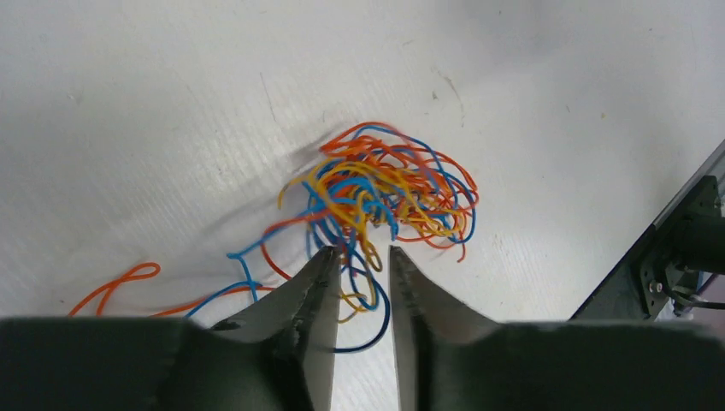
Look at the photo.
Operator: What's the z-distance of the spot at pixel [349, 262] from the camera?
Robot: Roughly 20.1 centimeters from the viewpoint.
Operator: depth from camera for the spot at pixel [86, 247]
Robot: Roughly 16.0 centimeters from the viewpoint.
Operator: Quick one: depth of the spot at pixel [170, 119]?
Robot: Maybe 17.2 centimeters.
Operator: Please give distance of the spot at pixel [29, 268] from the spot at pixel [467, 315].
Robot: Estimated: 17.2 centimeters.
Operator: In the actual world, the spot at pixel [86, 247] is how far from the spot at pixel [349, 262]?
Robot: Roughly 11.8 centimeters in a straight line.
